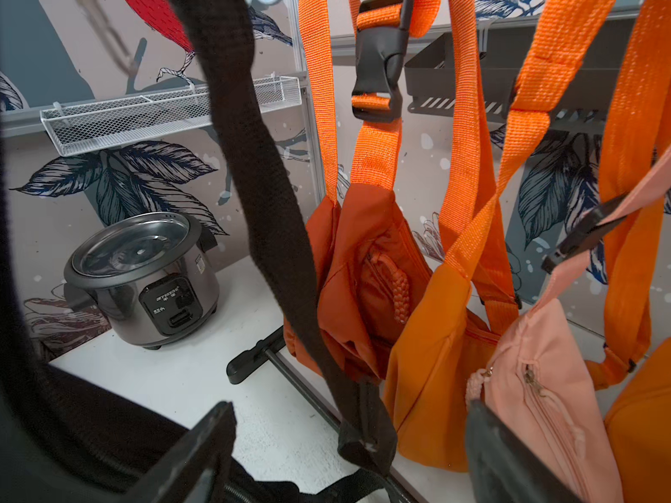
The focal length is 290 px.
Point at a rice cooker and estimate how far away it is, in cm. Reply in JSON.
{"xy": [140, 271], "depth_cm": 43.3}
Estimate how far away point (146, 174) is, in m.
0.603
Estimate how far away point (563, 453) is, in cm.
23.5
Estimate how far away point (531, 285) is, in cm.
57.7
